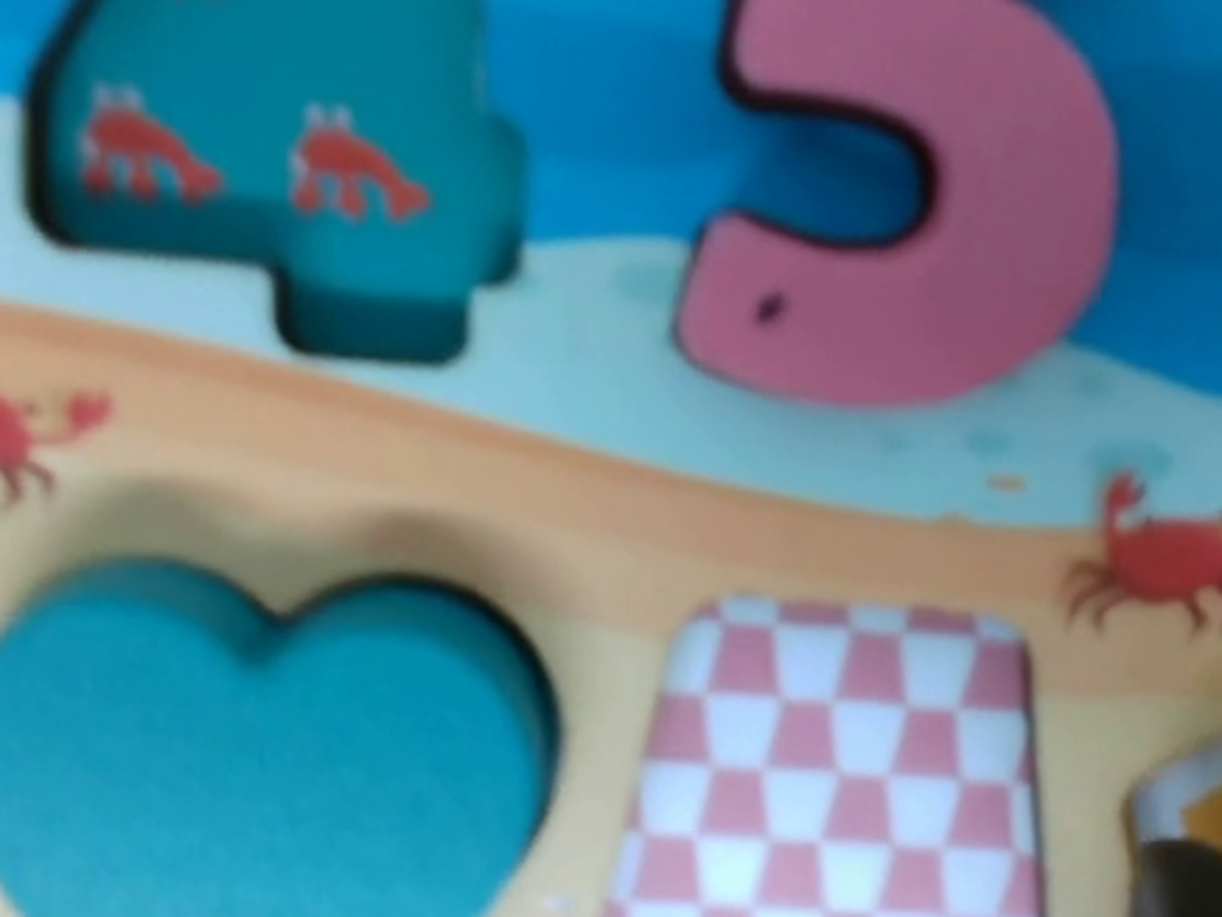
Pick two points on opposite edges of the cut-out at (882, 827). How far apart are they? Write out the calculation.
Physical span ≈ 3.0 cm
Edges: (631, 819), (1035, 832)
Span in the image = √((1035 − 631)² + (832 − 819)²) = 404 px
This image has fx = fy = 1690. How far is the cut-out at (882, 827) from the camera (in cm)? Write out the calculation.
Depth = focal length × physical span ÷ span in the image = 1690 × 3.0 ÷ 404 = 12.5 cm
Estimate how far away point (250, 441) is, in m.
0.112
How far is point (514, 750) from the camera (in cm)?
11.2
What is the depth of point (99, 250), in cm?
10.9
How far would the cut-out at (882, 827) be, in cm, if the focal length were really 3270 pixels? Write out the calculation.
Depth = focal length × physical span ÷ span in the image = 3270 × 3.0 ÷ 404 = 24.3 cm
